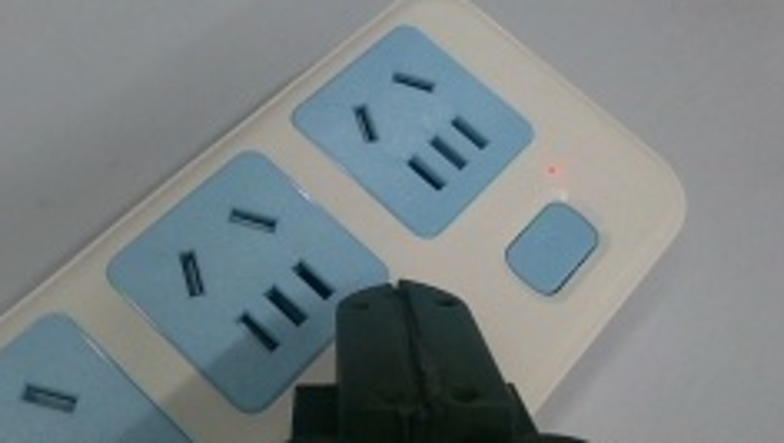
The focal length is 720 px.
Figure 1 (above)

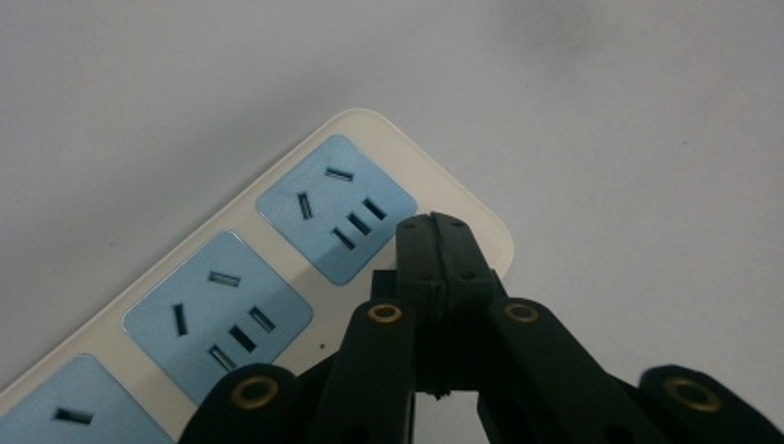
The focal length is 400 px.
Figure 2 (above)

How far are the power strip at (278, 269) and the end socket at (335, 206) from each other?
2.3 cm

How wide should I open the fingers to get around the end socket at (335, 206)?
3.3 cm

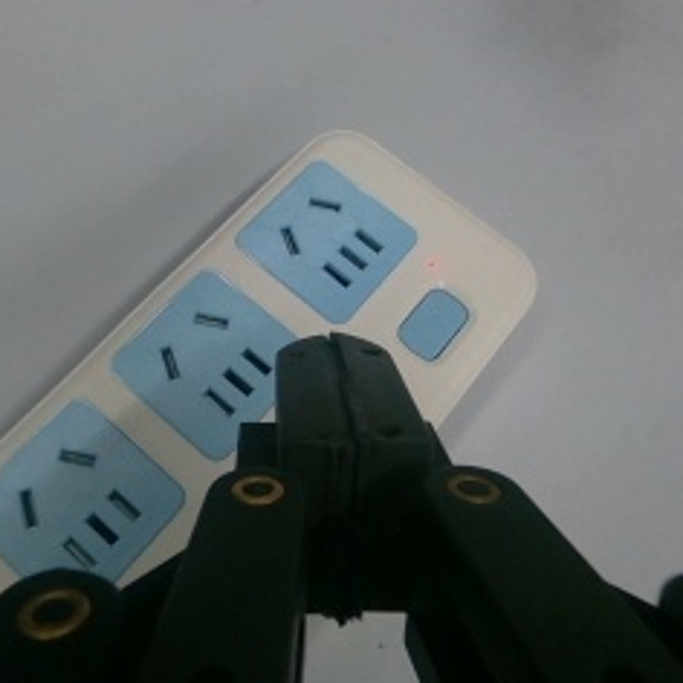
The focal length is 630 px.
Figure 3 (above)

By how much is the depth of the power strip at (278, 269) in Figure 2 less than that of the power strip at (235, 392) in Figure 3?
3.4 cm

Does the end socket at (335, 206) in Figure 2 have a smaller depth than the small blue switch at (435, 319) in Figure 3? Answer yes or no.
yes

